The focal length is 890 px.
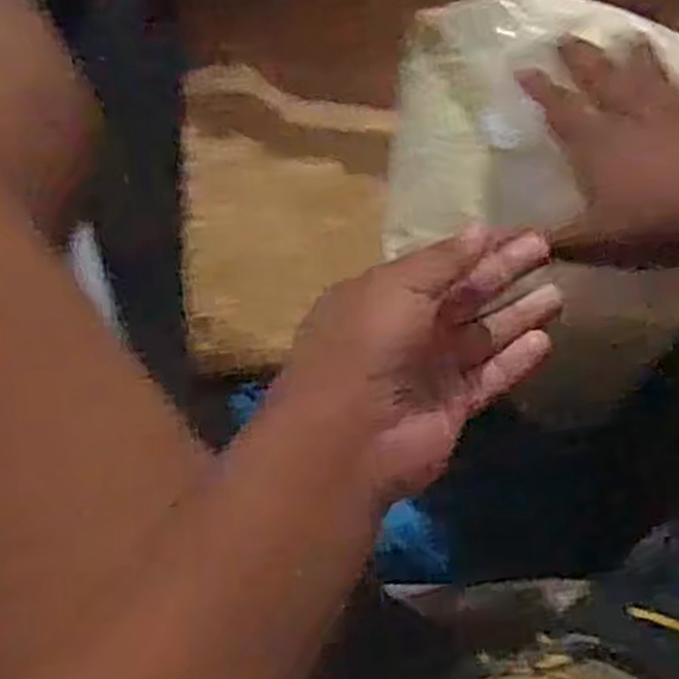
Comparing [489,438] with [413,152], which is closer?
[413,152]

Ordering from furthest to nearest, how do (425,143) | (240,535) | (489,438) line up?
(489,438) → (425,143) → (240,535)

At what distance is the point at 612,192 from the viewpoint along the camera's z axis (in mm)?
474

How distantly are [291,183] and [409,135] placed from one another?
0.131m

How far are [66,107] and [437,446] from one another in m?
0.310

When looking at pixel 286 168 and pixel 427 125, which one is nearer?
pixel 427 125

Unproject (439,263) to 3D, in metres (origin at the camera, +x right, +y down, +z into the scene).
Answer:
(0.045, -0.034, 0.393)

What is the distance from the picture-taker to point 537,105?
1.737ft

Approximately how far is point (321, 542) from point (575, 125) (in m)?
0.296

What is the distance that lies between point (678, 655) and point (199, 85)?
0.508 meters

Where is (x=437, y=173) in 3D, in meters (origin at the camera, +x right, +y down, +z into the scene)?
(0.064, -0.108, 0.572)

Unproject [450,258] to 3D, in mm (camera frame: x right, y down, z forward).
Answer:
(50, -36, 396)

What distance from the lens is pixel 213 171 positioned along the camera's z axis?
0.678 metres

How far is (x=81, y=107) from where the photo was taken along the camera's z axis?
553mm

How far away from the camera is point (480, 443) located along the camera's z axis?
0.675 m

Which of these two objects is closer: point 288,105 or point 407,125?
point 407,125

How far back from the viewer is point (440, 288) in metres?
0.388

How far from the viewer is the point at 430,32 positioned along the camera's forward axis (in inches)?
22.46

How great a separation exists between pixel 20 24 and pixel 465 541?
0.463 meters

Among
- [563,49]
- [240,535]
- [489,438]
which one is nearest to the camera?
[240,535]

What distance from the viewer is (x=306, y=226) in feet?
2.270

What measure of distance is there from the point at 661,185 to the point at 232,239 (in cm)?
33.6

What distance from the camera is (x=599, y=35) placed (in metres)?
0.538
